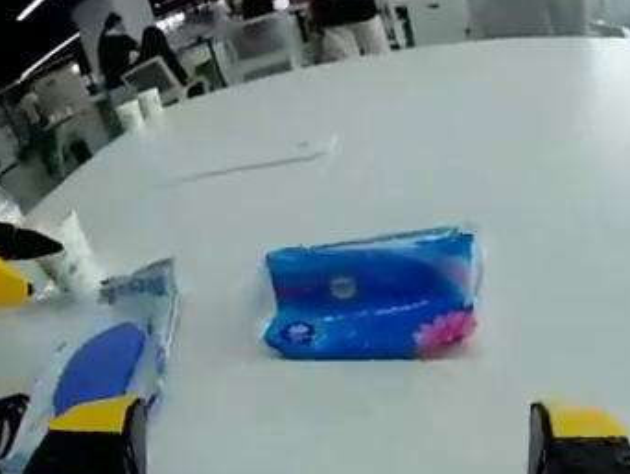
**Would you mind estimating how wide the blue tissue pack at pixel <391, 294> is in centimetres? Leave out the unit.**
7.5

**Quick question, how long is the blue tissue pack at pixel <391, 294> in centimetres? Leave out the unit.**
12.7

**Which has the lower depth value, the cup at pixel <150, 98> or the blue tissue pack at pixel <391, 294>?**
blue tissue pack

